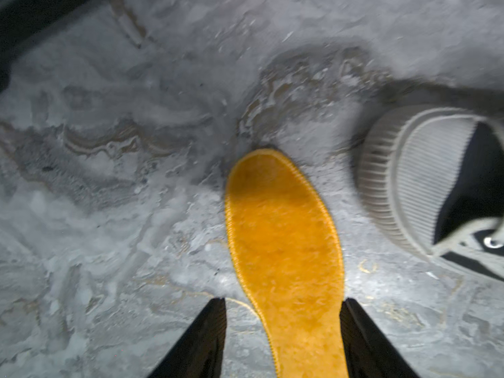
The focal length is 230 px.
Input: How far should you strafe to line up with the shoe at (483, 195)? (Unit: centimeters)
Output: Best guess: 11.2 centimeters to the right.
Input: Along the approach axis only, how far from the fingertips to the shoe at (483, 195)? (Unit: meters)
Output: 0.048 meters more.
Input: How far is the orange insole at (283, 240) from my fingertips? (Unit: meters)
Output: Estimated at 0.068 meters.
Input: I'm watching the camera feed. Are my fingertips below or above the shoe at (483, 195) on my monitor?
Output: The fingertips appear below the shoe at (483, 195) in the photo.
